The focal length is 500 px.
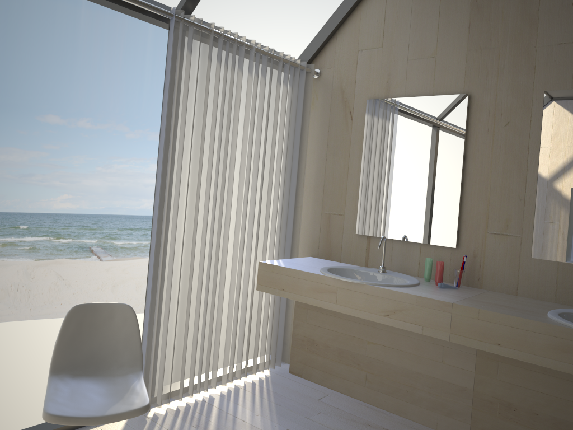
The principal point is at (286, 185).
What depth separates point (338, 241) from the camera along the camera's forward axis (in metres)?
3.30

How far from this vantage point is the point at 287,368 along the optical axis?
11.2 ft

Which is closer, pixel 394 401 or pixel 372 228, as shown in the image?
pixel 394 401

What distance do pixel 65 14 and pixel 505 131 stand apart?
1173 cm

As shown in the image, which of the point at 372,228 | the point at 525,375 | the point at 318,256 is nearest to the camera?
the point at 525,375

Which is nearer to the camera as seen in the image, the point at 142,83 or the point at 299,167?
the point at 299,167

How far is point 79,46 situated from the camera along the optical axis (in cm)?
1193

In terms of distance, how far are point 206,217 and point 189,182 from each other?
213mm

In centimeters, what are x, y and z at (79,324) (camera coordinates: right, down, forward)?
(-87, 58, 208)

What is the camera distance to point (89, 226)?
12.2m

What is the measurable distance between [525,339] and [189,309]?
5.42 ft

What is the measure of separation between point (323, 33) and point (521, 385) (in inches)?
95.6

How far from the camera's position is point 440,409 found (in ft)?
8.74

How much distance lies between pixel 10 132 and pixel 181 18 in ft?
33.9

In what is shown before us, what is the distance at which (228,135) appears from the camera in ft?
9.33

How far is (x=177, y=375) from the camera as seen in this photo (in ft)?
8.89

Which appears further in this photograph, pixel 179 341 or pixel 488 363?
pixel 179 341

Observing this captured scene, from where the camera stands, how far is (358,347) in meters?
3.00

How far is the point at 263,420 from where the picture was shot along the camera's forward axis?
262cm

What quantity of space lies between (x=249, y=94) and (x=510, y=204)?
1579 millimetres

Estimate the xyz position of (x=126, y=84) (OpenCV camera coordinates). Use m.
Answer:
(-4.06, -2.56, 12.55)

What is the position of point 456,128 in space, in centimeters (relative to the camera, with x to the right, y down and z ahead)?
(96, -32, 281)

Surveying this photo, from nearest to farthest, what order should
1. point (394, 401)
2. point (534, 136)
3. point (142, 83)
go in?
1. point (534, 136)
2. point (394, 401)
3. point (142, 83)
